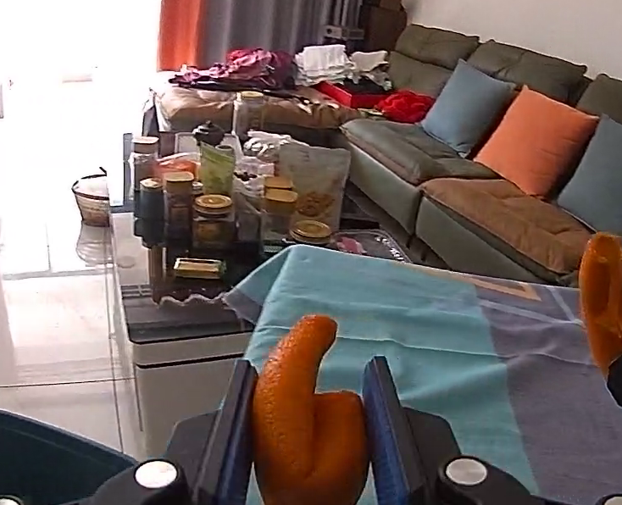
(1) How far off is the surface at 279,125 from the surface at 378,132?
Options: 49 cm | 84 cm
Solution: 49 cm
(2) Which has the larger depth value, the surface at 461,285 or the surface at 156,157?
Options: the surface at 156,157 | the surface at 461,285
Solution: the surface at 156,157
(3) Please give distance of the surface at 504,197 from the surface at 156,157.
Options: 57 cm | 82 cm | 171 cm | 119 cm
Solution: 119 cm
